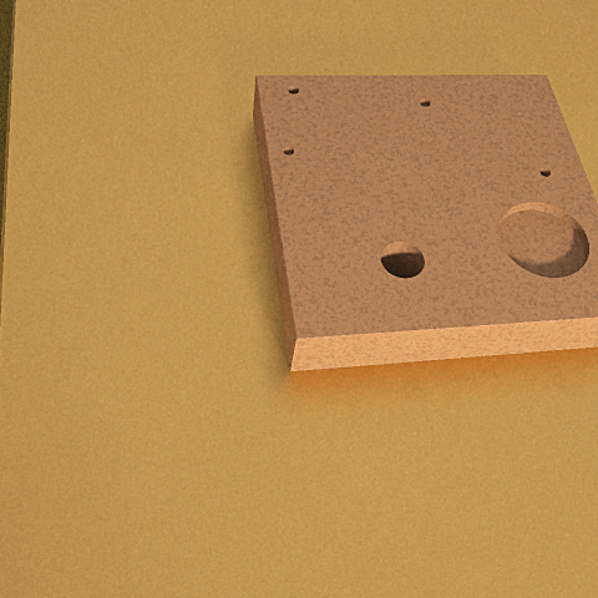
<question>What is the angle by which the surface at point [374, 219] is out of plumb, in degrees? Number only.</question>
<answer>90</answer>
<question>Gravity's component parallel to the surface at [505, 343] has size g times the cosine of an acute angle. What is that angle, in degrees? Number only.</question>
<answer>0</answer>
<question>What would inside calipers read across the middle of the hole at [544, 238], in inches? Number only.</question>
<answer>1.9</answer>
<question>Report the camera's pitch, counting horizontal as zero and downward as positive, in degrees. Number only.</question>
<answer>57</answer>
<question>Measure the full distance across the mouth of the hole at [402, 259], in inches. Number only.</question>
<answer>0.9</answer>
